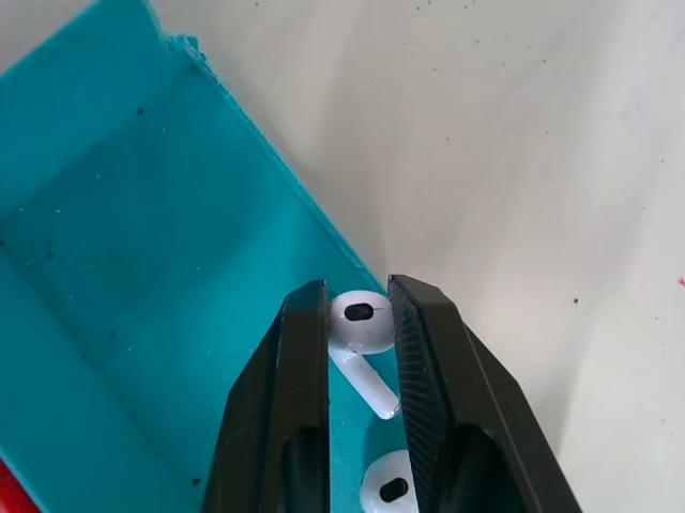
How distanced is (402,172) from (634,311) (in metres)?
0.074

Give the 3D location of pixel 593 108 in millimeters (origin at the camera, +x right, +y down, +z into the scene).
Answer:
(72, -41, 117)

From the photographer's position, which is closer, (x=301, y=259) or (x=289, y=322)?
(x=289, y=322)

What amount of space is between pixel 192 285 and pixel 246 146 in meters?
0.040

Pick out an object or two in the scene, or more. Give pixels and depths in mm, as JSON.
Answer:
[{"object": "earbud", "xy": [363, 330], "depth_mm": 95}, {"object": "teal tray", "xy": [130, 268], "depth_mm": 114}]

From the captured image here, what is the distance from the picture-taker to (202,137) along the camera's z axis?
113 mm

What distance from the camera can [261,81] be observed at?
0.387ft

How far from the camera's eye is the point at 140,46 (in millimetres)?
97

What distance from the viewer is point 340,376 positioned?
106mm

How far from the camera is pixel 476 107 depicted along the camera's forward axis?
11.9 cm

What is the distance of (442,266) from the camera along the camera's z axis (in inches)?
4.61

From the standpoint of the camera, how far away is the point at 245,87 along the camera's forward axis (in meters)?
0.118

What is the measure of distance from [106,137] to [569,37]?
131 mm

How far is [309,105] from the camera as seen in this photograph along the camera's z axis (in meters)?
0.119

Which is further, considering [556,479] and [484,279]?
[484,279]

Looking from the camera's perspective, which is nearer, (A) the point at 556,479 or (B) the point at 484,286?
(A) the point at 556,479

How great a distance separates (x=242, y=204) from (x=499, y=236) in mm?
71

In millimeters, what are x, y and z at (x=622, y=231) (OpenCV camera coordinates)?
(79, -6, 116)
